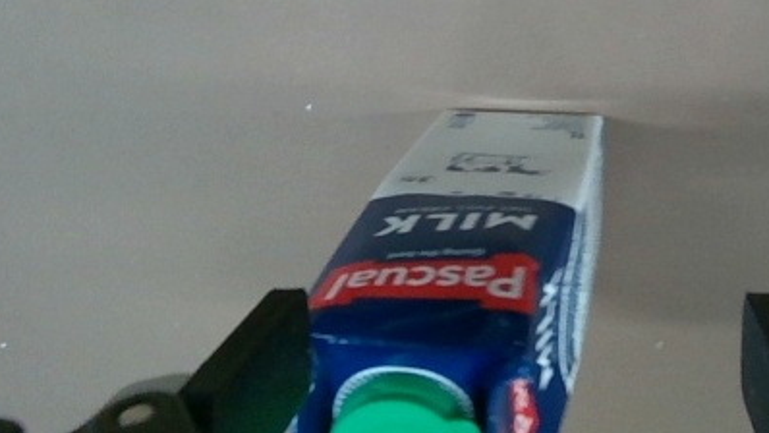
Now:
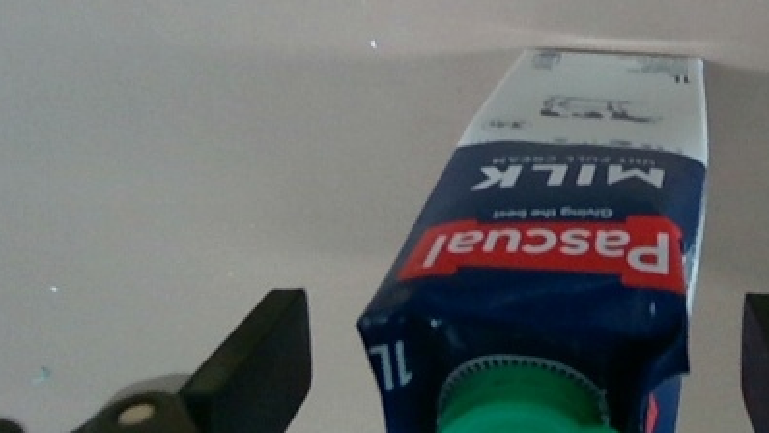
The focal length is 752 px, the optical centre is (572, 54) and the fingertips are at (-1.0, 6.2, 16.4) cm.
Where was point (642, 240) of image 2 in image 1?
[502, 273]
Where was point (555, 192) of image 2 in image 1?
[441, 236]
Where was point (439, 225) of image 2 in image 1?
[344, 265]
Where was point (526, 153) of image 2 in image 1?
[425, 204]
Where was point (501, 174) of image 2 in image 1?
[401, 223]
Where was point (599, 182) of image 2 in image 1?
[479, 227]
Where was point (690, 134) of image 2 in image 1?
[570, 184]
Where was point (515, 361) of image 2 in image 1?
[396, 371]
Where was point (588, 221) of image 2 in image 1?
[462, 258]
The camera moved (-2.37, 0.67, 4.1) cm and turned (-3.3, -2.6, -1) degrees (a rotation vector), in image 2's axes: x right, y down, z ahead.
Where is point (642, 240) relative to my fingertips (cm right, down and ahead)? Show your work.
Match in image 1: (502, 273)
Lens distortion: small
With the camera's turn undone = (502, 273) rotated by (3.3, 2.6, 1) degrees = (534, 225)
Parallax in x = 534 - 642 = -108 px
Pixels from centre = 534 - 572 = -38 px
Depth = (focal length * move right - pixels from centre * move ahead) / parallax = (752 * (-2.37) - (-38) * 4.1) / (-108) = (-1782.24 - (-155.8)) / (-108) = -1626.44 / (-108) = 15.1 cm
Right of the camera = (x - centre x) * depth / focal length = (642 - 572) * 15.1 / 752 = 1.4 cm
Down from the camera = (y - centre y) * depth / focal length = (240 - 54) * 15.1 / 752 = 3.7 cm
Offset = (right, down, depth) - fingertips = (1.4, 3.7, 15.1) - (-1.0, 6.2, 16.4) = (2.4, -2.5, -1.3) cm
Between the fingers? no
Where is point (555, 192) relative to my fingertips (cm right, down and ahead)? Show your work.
Match in image 1: (441, 236)
Lens distortion: small
With the camera's turn undone = (441, 236) rotated by (3.3, 2.6, 1) degrees = (475, 188)
Parallax in x = 475 - 555 = -80 px
Pixels from centre = 475 - 572 = -97 px
Depth = (focal length * move right - pixels from centre * move ahead) / parallax = (752 * (-2.37) - (-97) * 4.1) / (-80) = (-1782.24 - (-397.7)) / (-80) = -1384.54 / (-80) = 17.3 cm
Right of the camera = (x - centre x) * depth / focal length = (555 - 572) * 17.3 / 752 = -0.4 cm
Down from the camera = (y - centre y) * depth / focal length = (192 - 54) * 17.3 / 752 = 3.2 cm
Offset = (right, down, depth) - fingertips = (-0.4, 3.2, 17.3) - (-1.0, 6.2, 16.4) = (0.6, -3.0, 0.9) cm
Between the fingers? no
